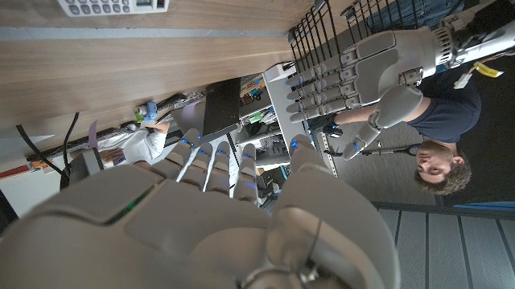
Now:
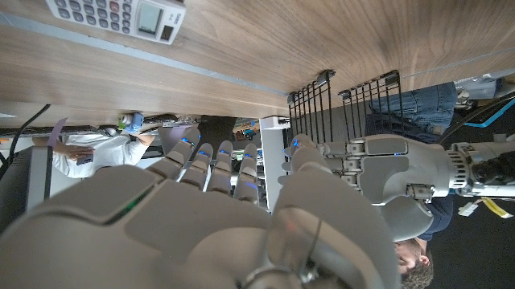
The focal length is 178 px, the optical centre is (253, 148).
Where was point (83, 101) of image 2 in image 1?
[103, 101]
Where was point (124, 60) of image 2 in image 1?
[129, 44]
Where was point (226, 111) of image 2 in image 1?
[230, 73]
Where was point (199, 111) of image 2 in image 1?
[205, 81]
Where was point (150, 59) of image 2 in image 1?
[151, 35]
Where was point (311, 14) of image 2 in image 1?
out of view
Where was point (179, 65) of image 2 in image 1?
[177, 33]
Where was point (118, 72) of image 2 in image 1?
[127, 59]
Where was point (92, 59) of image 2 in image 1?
[103, 52]
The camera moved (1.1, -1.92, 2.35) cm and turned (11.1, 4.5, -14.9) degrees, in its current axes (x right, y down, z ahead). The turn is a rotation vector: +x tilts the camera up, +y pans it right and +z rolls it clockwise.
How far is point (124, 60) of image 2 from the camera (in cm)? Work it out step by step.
In image 1: (129, 44)
Lens distortion: small, but non-square pixels can throw off triangulation
Estimated depth ≈ 21.9 cm
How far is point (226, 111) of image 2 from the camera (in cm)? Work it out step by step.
In image 1: (230, 73)
Lens distortion: small, but non-square pixels can throw off triangulation
Estimated depth ≈ 57.0 cm
